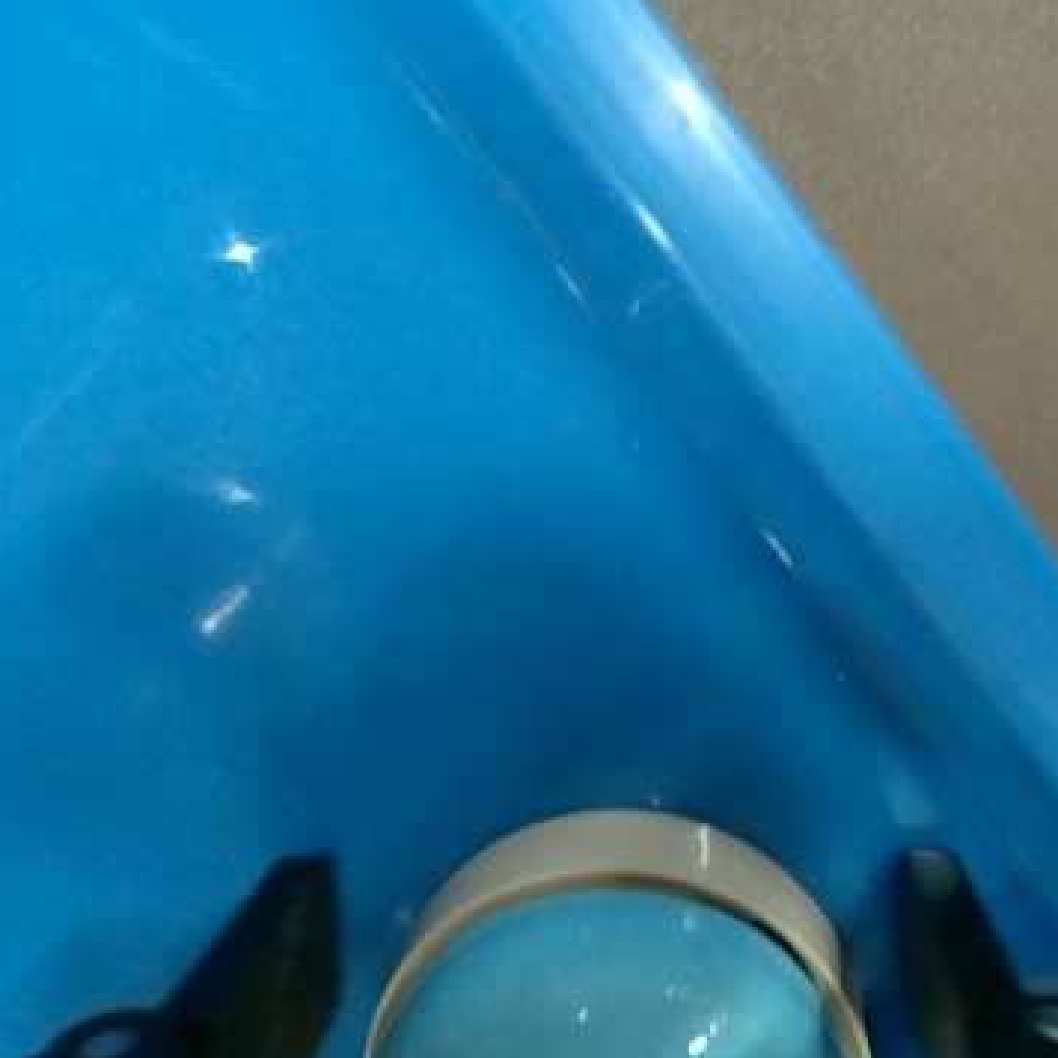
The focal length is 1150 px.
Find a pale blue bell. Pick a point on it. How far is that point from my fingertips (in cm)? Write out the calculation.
Where the fingertips would meet: pixel (617, 890), depth ~ 16.4 cm
Pale blue bell: pixel (622, 1029), depth ~ 12.0 cm
Forward = object depth - fingertip depth = 12.0 - 16.4 = -4.4 cm
Right of the fingertips ~ 0.3 cm
Down from the fingertips ~ -0.1 cm
Total distance = sqrt(forward**2 + right**2 + down**2) = sqrt((-4.4)**2 + 0.3**2 + (-0.1)**2) = 4.4 cm
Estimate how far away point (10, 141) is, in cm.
13.7
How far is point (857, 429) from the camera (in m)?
0.109
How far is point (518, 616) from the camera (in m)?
0.144
